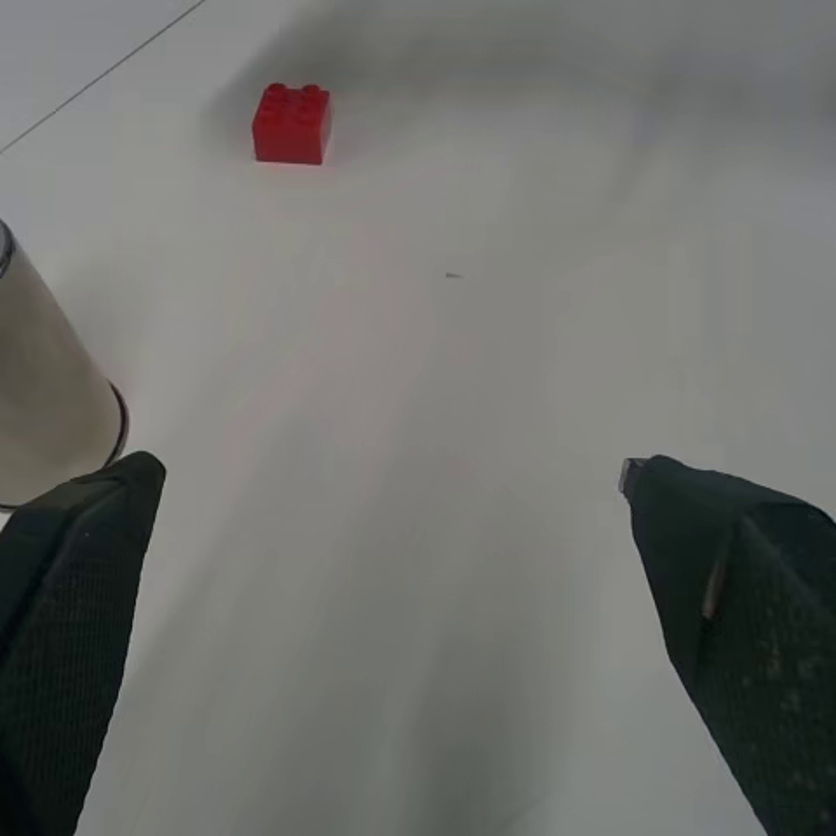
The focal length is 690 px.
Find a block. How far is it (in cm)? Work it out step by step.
Pixel: (293, 117)
Opposite edges: (253, 122), (329, 126)
Apparent size = √((329 - 253)² + (126 - 122)²) = 76 px
Real size ≈ 3.1 cm
Distance from the camera = focal length × real size / apparent size = 690 × 3.1 / 76 = 28.1 cm
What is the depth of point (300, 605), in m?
0.181
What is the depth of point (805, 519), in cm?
7.0
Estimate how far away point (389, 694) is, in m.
0.168
